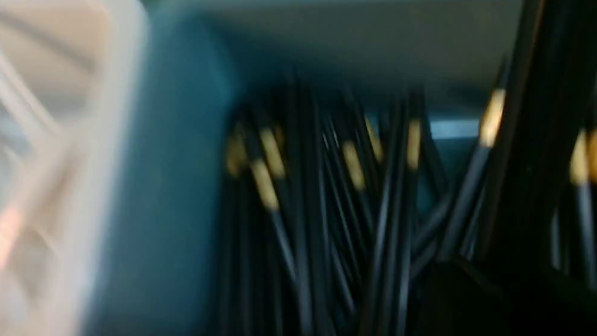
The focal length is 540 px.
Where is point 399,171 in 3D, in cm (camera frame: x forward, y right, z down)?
(23.1, 4.3, 0.2)

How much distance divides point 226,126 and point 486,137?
11.8 centimetres

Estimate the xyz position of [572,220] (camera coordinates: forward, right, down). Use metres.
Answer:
(0.221, 0.110, 0.021)

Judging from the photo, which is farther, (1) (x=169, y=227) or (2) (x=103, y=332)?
(1) (x=169, y=227)

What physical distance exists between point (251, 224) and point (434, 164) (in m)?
0.084

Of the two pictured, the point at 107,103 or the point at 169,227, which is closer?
the point at 107,103

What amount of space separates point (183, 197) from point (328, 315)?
7.9 cm

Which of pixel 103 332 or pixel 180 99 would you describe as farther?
pixel 180 99

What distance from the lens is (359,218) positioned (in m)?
0.234

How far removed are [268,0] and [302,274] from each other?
0.110 meters

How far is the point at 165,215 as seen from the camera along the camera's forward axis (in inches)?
8.84

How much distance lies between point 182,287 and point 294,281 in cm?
5.1

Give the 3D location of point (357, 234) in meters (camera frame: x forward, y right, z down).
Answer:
(0.227, 0.025, 0.028)

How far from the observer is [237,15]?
218mm

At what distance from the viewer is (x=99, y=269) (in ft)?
0.609

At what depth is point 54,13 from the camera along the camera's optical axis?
22.0 cm

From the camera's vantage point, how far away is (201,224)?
0.816 ft

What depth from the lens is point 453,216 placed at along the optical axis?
224 mm

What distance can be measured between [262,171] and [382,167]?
0.052m

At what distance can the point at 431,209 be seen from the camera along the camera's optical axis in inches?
9.10

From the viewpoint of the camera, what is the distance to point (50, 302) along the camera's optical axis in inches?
6.98
